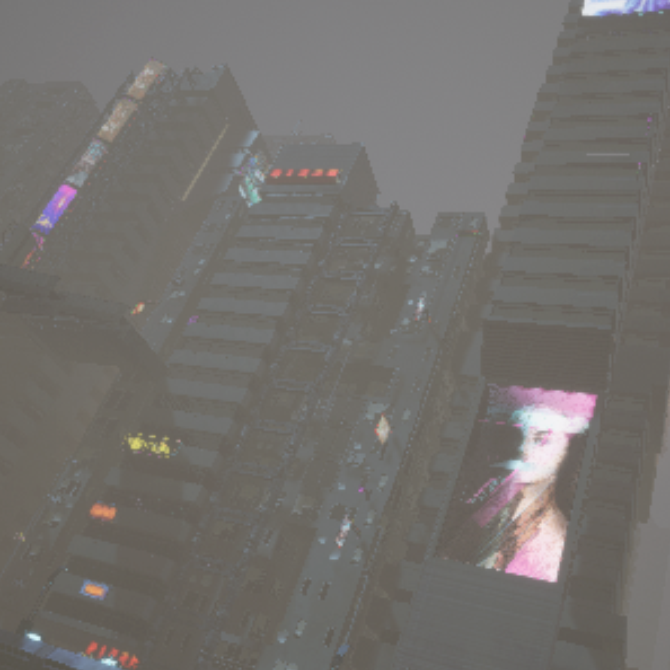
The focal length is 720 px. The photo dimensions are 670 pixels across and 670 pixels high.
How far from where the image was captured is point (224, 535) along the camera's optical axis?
5486 centimetres

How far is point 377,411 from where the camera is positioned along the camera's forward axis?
57.5m

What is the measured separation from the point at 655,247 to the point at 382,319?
2429cm

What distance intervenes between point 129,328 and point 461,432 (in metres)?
28.2

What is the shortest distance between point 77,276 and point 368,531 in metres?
46.8

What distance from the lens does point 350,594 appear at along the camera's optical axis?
48262mm

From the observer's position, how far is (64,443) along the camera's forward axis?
251ft

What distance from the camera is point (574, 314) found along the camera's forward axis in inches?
2046

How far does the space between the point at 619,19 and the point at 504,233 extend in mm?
23041

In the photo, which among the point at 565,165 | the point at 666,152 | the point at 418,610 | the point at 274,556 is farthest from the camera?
the point at 666,152

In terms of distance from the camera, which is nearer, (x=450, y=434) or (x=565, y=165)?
(x=450, y=434)

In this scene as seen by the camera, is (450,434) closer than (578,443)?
Yes

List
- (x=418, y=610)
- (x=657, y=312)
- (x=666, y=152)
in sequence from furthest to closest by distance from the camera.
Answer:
1. (x=666, y=152)
2. (x=657, y=312)
3. (x=418, y=610)

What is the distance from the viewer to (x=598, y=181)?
5921 cm

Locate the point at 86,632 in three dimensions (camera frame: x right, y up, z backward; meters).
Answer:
(-18.34, -22.20, -52.01)

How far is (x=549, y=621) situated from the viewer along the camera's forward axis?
136 feet

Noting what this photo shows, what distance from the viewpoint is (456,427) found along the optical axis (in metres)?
55.9

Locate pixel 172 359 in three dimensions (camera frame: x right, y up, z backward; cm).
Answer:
(-1401, -257, -6435)

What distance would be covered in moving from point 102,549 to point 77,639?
7.10 meters

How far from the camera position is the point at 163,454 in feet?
189

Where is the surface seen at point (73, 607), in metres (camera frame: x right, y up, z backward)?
(-19.12, -20.17, -51.80)

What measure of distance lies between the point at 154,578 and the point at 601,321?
121 feet

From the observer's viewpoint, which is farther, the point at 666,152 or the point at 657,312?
the point at 666,152
